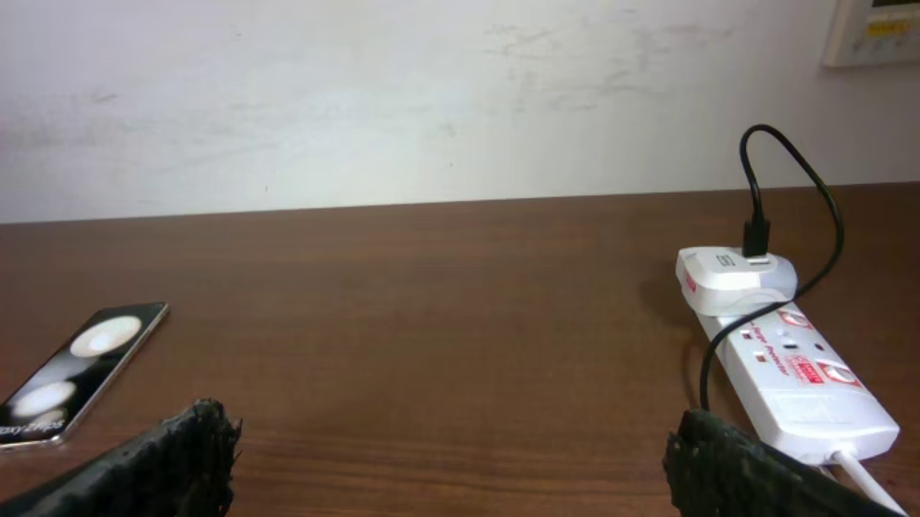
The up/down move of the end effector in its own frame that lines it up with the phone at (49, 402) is 7 in down.
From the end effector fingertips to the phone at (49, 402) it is 16 in.
